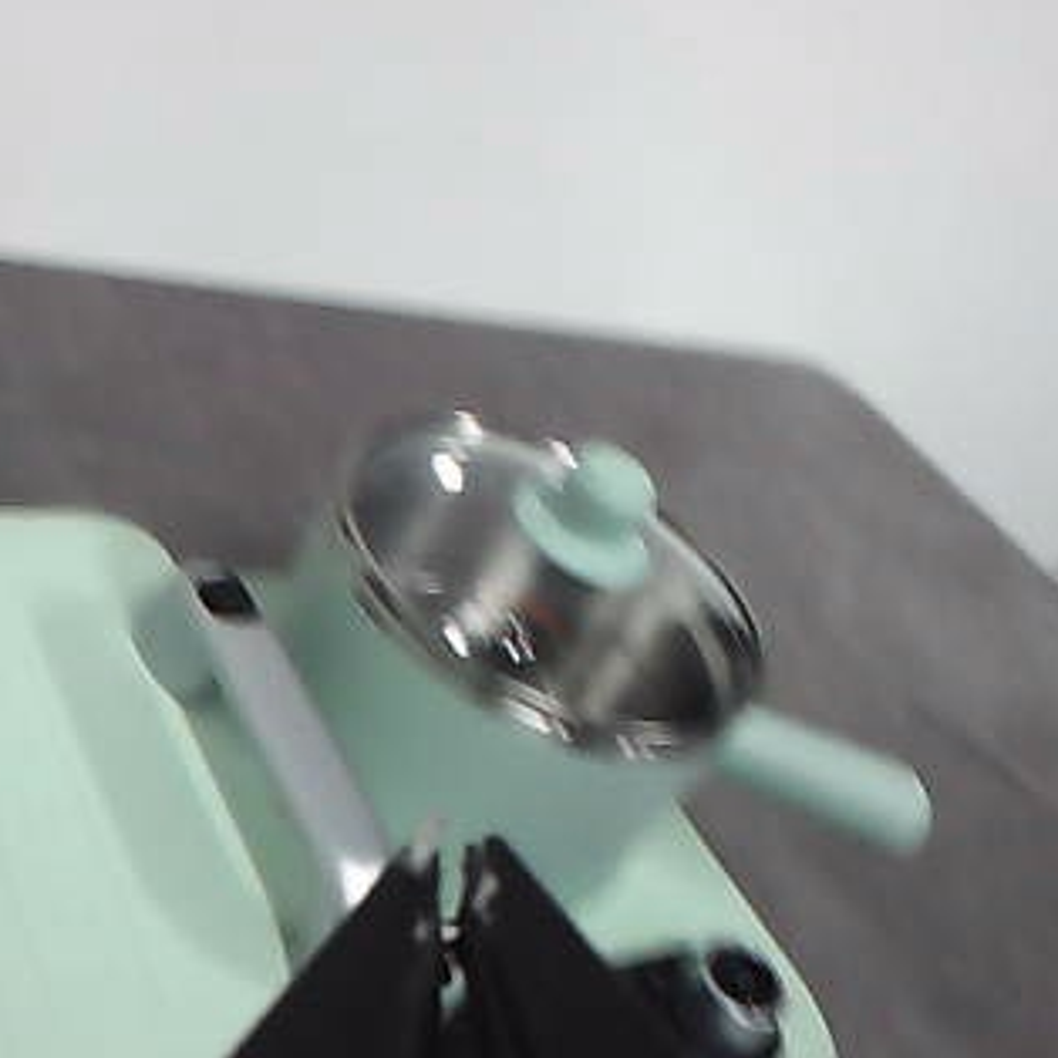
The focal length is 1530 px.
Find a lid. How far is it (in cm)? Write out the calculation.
Position in the image: (530, 564)
Edges: (382, 442), (729, 715)
Size in pixels = √((729 - 382)² + (715 - 442)²) = 442 px
Real size ≈ 14.8 cm
Depth = focal length · real size / size in pixels = 1530 · 14.8 / 442 = 51.2 cm
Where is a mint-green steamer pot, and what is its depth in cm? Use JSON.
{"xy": [530, 665], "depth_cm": 48.7}
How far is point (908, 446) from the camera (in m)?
1.151
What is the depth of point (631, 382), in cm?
102.5
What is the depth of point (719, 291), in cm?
112.1
